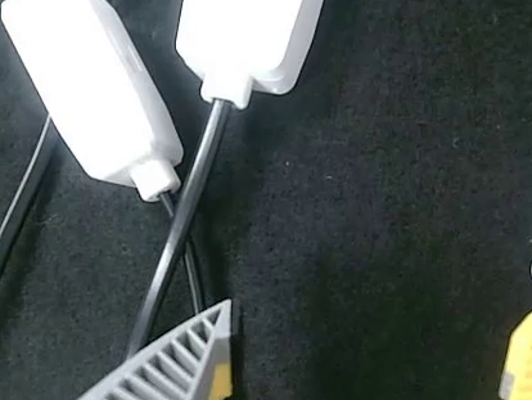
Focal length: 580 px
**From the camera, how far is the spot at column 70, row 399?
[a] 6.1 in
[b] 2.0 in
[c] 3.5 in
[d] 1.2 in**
a

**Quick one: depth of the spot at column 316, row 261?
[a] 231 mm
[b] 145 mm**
b

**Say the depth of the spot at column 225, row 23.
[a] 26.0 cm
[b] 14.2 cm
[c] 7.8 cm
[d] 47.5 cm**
b

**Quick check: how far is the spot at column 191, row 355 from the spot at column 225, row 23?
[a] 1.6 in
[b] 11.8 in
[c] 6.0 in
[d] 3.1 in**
d

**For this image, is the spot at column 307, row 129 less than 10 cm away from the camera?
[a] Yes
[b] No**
b

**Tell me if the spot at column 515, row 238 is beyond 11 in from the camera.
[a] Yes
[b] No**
b

